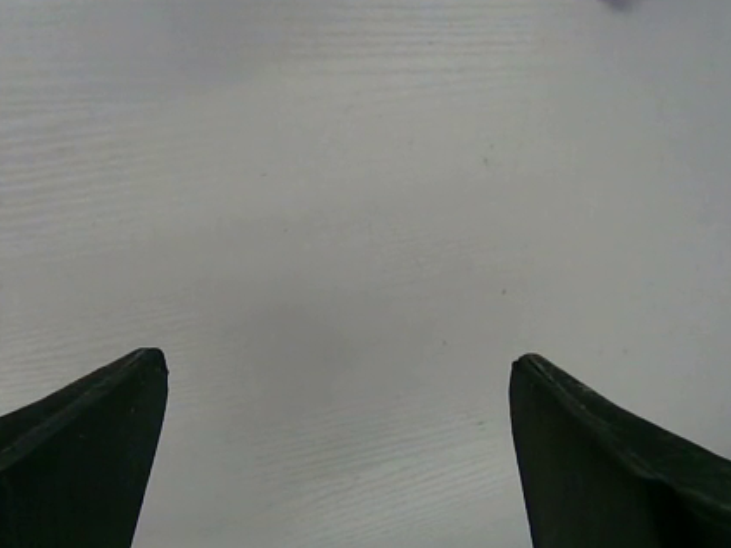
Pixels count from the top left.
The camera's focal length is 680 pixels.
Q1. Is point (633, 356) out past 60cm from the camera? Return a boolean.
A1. false

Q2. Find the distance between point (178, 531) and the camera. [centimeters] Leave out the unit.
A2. 31.6

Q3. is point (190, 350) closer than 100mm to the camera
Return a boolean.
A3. false

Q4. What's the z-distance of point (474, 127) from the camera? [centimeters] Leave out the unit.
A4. 31.4

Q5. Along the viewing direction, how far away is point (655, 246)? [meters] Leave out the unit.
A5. 0.368

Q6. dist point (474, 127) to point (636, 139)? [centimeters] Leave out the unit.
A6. 9.4

